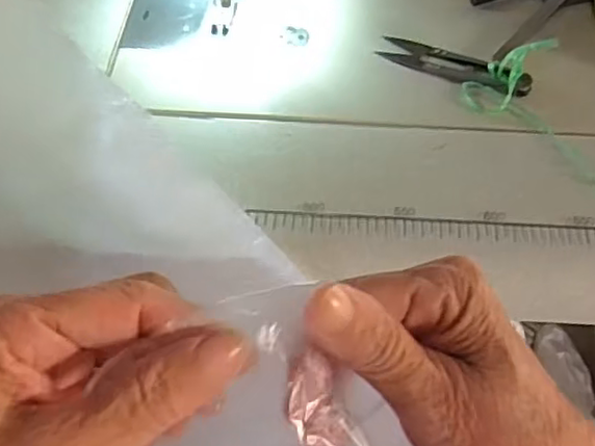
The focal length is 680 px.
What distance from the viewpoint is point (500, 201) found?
0.368 m

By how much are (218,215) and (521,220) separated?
0.164 metres

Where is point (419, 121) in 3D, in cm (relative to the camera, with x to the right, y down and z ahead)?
(7.4, -6.2, 40.3)

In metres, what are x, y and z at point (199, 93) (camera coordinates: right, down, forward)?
(-0.059, -0.079, 0.414)

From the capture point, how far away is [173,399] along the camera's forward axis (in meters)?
0.194

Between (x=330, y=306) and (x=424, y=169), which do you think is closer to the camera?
(x=330, y=306)

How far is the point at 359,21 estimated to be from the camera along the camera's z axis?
448 mm

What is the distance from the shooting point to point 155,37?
44.2cm

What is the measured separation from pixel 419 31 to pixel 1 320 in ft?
1.091

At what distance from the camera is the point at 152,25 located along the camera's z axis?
1.469ft

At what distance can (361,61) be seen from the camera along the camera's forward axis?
429 millimetres

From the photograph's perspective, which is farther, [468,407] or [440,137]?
[440,137]

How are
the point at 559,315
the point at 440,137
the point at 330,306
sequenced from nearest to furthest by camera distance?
the point at 330,306, the point at 559,315, the point at 440,137

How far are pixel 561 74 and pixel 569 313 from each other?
157 mm

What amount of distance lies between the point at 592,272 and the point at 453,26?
189mm

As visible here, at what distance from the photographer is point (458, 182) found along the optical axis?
0.375 m

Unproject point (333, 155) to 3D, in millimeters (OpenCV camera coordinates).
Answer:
(21, -39, 386)

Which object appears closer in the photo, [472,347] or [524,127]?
[472,347]

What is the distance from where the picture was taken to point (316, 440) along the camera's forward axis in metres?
0.221

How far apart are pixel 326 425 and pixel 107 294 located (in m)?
0.080

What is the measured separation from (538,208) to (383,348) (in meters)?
0.201

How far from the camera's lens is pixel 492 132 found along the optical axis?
39.3cm

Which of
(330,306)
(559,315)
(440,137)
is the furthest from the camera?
(440,137)
